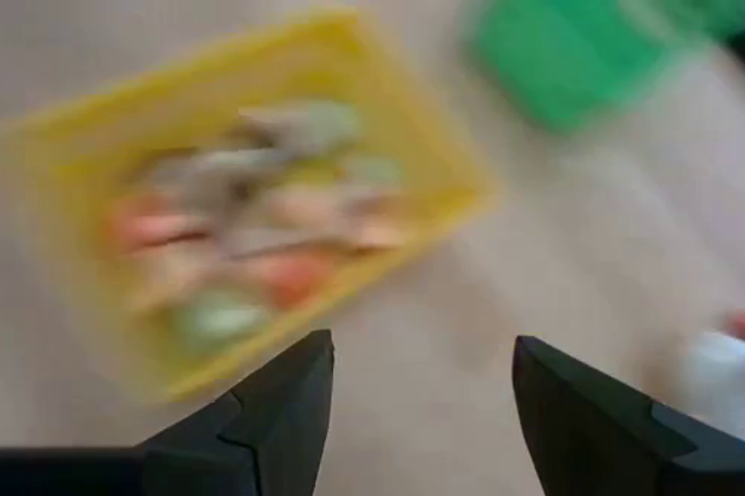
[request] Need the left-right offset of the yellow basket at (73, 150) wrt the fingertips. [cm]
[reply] Left by 12.9 cm
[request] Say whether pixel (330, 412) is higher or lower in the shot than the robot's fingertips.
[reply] Lower
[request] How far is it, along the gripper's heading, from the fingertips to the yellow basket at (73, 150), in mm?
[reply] About 91 mm
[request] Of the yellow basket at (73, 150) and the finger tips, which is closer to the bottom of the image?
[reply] The finger tips
